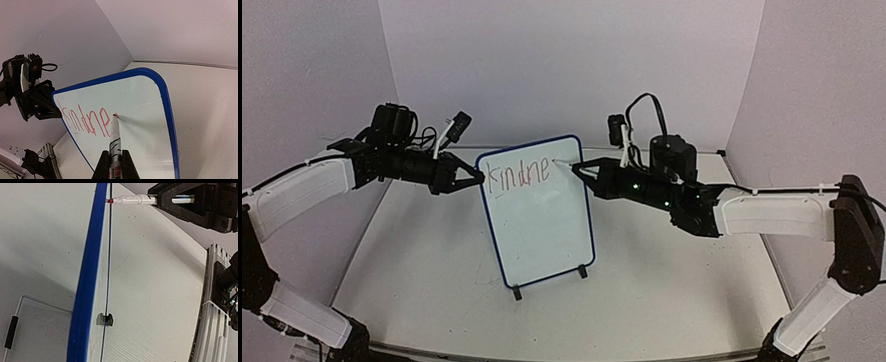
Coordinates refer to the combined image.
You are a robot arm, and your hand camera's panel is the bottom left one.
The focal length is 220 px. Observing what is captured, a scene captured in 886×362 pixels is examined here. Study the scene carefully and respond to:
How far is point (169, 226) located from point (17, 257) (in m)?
0.526

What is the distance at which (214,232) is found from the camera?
30.47 inches

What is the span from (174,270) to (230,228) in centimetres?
38.2

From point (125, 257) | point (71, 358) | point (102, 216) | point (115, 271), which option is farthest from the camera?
point (125, 257)

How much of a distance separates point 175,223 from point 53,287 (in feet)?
1.815

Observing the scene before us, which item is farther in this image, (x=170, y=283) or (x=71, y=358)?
(x=170, y=283)

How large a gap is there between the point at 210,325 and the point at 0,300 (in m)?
0.493

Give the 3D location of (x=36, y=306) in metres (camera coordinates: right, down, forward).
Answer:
(-0.140, 0.060, 0.360)

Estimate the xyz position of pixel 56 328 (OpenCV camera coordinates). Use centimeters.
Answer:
(-10.4, 9.5, 35.6)

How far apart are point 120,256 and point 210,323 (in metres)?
0.294

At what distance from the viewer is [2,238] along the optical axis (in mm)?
402

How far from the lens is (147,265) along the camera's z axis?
0.564 metres

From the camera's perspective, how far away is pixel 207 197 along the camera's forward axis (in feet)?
0.737

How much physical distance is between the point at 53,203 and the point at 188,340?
473mm

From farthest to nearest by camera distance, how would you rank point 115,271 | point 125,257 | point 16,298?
point 125,257 > point 115,271 > point 16,298

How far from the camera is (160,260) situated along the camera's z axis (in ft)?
1.980

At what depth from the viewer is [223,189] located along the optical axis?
0.732 feet

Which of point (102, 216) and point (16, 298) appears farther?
point (16, 298)

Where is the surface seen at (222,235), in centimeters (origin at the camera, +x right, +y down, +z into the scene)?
(39.2, -13.5, 77.4)

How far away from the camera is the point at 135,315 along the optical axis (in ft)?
1.492

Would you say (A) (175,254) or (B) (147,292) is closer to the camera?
(B) (147,292)

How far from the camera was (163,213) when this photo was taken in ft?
2.552

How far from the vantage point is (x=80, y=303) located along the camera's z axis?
2.63 inches
